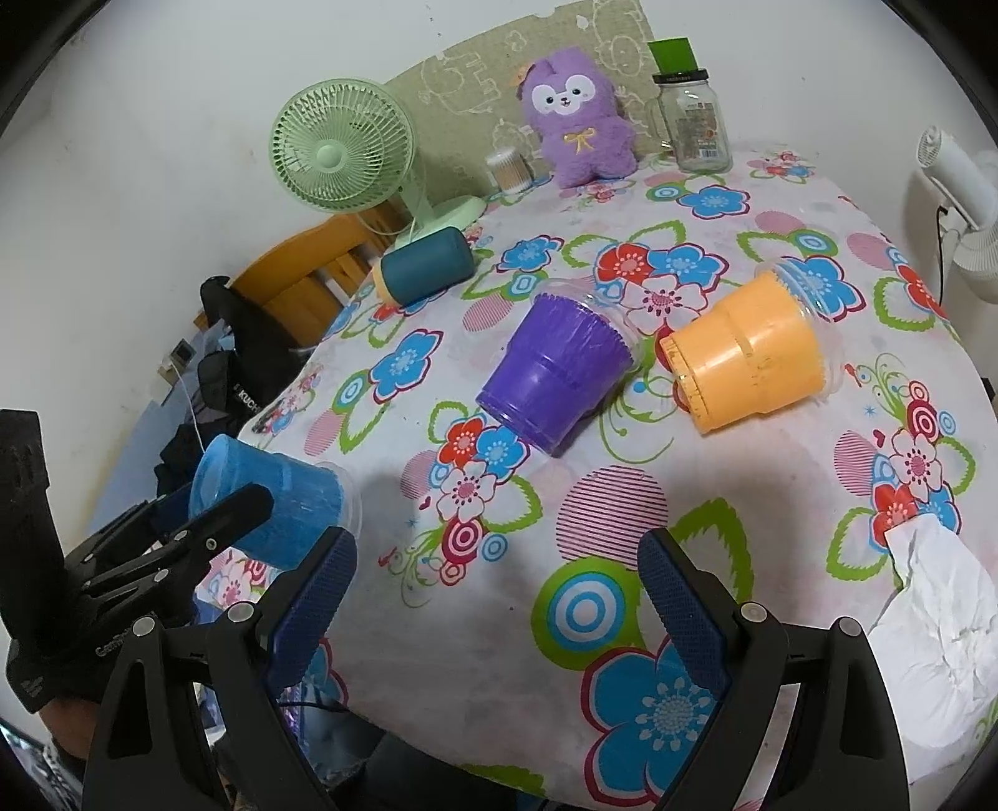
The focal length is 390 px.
<question>To drag the fan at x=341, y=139 toward the middle of the image, which side of it do you hold, left or right?</question>
<answer>Right.</answer>
<question>If the purple cup at x=566, y=356 were put where the fan is and the fan where the purple cup at x=566, y=356 is, would the fan be moving away from the camera?</question>
<answer>No.</answer>
<question>After turning the image a quarter turn clockwise, would the orange cup at x=764, y=350 sit below or above the blue cup at x=313, y=500?</question>
<answer>Below.</answer>
<question>Suppose the fan is moved to where the orange cup at x=764, y=350 now sits. Which way does it go in the image, left or right?</question>
<answer>Right.</answer>
<question>Suppose each object is pasted where the other one was. Is the purple cup at x=566, y=356 now to the left or right of the blue cup at x=313, y=500?</question>
<answer>Left.</answer>
